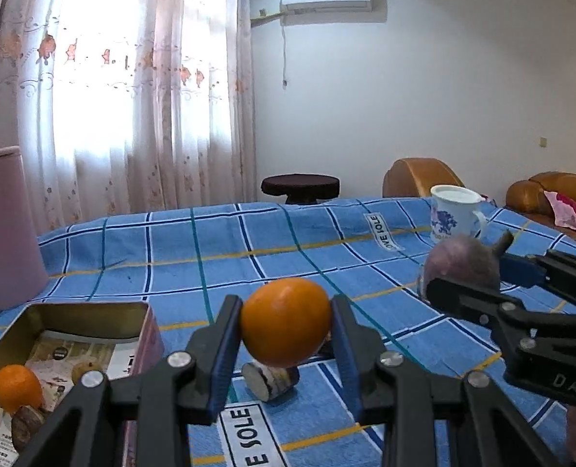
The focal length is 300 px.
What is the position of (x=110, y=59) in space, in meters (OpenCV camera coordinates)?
(-0.798, -0.783, 0.992)

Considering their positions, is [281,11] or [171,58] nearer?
[171,58]

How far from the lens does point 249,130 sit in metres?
2.435

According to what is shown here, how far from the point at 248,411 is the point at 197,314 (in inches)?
5.61

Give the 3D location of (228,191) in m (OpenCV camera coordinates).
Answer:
(-0.460, -0.328, 2.270)

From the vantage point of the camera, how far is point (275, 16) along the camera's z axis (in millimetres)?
2253

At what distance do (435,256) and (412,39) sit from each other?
2.771 m

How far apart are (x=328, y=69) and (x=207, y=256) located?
2.457 meters

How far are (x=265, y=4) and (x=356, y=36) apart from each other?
3.080 ft

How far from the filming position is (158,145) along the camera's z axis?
4.543 ft

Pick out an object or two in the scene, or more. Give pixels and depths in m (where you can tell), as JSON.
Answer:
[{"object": "brown fruit", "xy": [27, 428]}, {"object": "open pink tin", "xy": [151, 336], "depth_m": 0.218}]

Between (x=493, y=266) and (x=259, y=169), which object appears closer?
(x=493, y=266)

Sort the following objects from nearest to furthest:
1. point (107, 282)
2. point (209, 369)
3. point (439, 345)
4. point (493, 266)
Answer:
point (209, 369) < point (493, 266) < point (439, 345) < point (107, 282)

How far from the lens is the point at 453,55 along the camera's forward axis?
78.92 inches

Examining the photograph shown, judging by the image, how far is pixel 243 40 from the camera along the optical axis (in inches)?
84.18

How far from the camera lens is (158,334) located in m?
0.241

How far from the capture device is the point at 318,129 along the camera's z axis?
2529mm

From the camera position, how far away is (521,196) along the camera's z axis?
198.8cm
